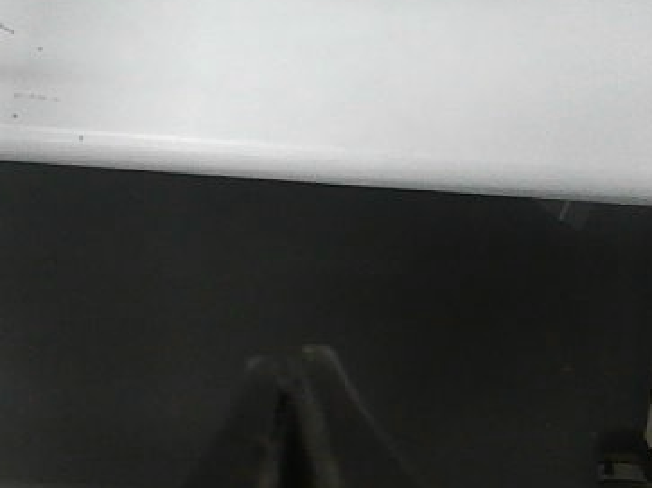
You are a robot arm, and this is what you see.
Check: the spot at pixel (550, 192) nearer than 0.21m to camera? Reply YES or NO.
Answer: NO
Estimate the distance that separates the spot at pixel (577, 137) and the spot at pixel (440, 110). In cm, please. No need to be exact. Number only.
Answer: 6
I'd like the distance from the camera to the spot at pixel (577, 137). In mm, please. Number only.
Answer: 402
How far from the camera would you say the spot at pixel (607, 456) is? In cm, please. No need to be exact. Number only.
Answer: 106
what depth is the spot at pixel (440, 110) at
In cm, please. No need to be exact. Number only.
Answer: 40
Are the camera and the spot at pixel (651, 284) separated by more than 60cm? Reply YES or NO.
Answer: YES
